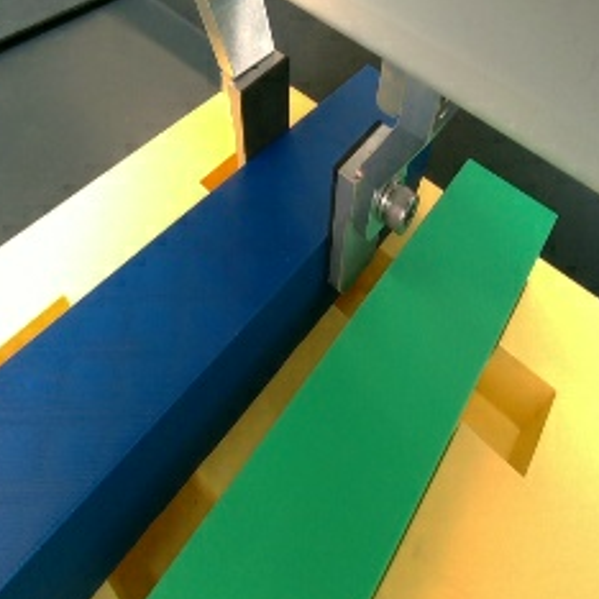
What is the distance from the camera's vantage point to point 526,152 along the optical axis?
0.772ft

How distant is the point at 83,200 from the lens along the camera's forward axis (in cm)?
17.5

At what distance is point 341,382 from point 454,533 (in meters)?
0.052

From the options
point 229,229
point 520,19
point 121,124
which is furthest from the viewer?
point 121,124

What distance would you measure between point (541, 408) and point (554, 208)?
119mm

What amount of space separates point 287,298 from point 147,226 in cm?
7.9

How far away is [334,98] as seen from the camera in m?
0.174

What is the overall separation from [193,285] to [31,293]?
77mm

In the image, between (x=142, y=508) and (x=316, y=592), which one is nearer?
(x=316, y=592)

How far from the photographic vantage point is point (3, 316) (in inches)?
5.63

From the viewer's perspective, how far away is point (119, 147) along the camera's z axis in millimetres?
276

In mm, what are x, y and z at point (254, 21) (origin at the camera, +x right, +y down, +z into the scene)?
(-16, -74, 142)

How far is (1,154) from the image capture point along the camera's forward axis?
0.262 meters

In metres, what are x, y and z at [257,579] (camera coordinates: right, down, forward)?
(-0.009, 0.046, 0.087)

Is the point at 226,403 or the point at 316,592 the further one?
the point at 226,403

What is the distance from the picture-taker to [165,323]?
113 millimetres

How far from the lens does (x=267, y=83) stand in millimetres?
145

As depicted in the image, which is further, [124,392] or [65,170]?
[65,170]

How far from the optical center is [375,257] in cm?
17.9

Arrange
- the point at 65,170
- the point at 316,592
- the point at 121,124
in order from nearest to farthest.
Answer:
1. the point at 316,592
2. the point at 65,170
3. the point at 121,124

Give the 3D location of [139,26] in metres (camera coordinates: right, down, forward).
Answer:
(-0.145, -0.185, 0.355)

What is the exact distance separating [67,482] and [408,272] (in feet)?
0.352

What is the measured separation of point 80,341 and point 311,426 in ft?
0.216
